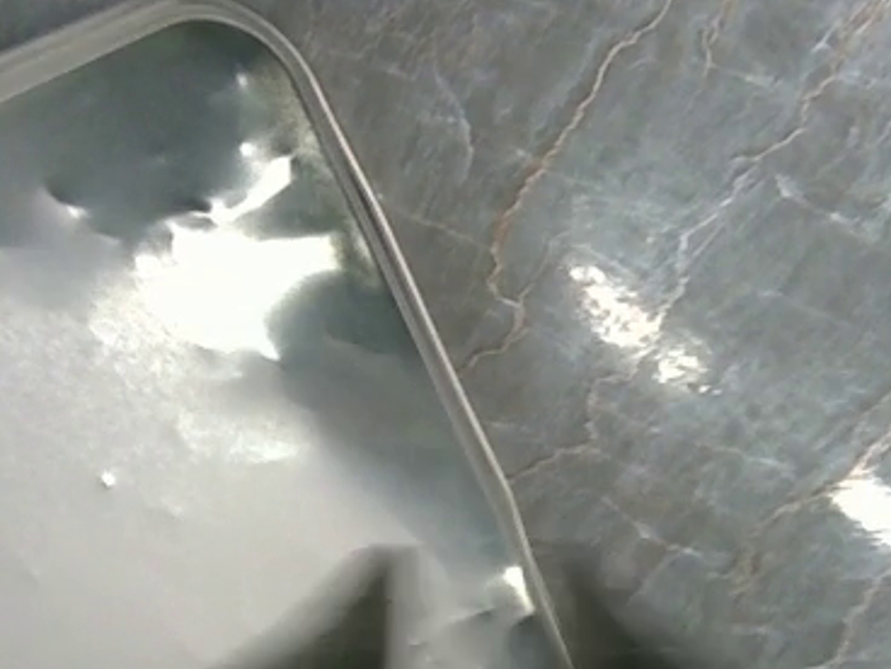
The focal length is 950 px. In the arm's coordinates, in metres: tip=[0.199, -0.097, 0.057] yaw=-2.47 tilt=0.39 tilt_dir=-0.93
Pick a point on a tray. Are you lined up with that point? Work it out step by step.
Tray: at (73, 367)
Going straight down, the gripper lands at: (477, 423)
Gap right in the picture ~ -0.078 m
Gap up in the picture ~ 0.015 m
Picture right, in the arm's axes = (cos(yaw), sin(yaw)) = (cos(-2.47), sin(-2.47)) = (-0.783, -0.622)
Picture up, in the arm's axes = (-sin(yaw), cos(yaw)) = (0.622, -0.783)
Move = gap right * picture right + gap up * picture up = -0.078 * (-0.783, -0.622) + 0.015 * (0.622, -0.783) = (0.070, 0.037) m
Goal = tip + move = (0.199, -0.097) + (0.070, 0.037) = (0.269, -0.060) m
Distance to move = sqrt(0.070**2 + 0.037**2) = 0.079 m
Lined up (within 0.02 m)? 0.079 >= 0.02, so no
